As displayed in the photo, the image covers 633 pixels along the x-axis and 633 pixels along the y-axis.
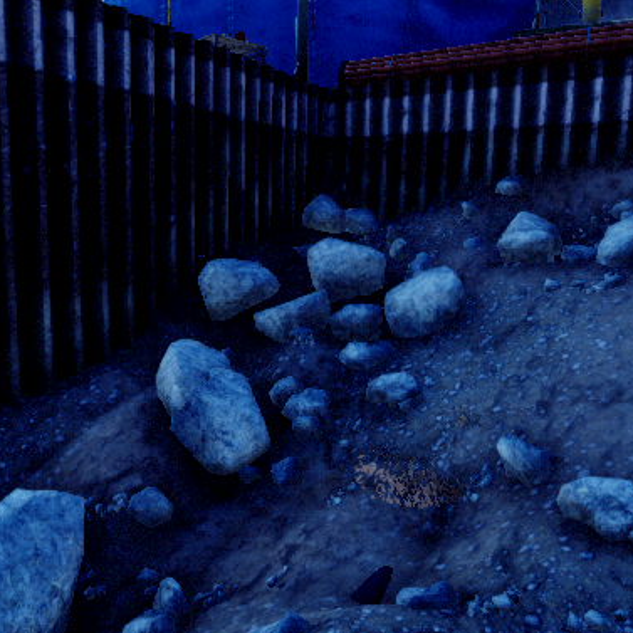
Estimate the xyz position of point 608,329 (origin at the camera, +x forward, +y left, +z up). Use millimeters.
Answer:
(6328, -3312, -119)

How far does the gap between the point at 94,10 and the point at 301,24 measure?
7.39 metres

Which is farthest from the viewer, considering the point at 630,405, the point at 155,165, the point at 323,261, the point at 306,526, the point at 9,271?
the point at 323,261

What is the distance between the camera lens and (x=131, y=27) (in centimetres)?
810

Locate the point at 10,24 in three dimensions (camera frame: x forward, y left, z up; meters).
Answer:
(6.49, 3.98, 3.81)

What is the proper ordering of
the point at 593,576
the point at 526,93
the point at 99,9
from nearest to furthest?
the point at 593,576, the point at 99,9, the point at 526,93

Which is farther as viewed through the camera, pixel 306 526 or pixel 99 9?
pixel 99 9

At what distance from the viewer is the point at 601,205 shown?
33.6 ft

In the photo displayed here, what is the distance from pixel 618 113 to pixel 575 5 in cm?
750

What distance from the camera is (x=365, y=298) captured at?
1020cm

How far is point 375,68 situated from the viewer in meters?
12.9

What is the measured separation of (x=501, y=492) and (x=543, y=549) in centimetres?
103

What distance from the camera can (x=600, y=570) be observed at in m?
3.74

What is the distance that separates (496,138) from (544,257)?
3966mm

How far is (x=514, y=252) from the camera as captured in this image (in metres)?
9.28

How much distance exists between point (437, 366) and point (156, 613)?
4.41m

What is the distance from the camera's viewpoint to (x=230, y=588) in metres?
5.15

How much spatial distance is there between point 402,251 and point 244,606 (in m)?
7.70

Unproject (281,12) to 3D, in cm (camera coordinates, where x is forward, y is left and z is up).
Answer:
(2032, 143, 1214)

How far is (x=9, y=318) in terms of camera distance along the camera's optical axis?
6984 mm

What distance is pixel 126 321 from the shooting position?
8.76 metres

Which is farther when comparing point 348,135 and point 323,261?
point 348,135

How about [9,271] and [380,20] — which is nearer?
[9,271]
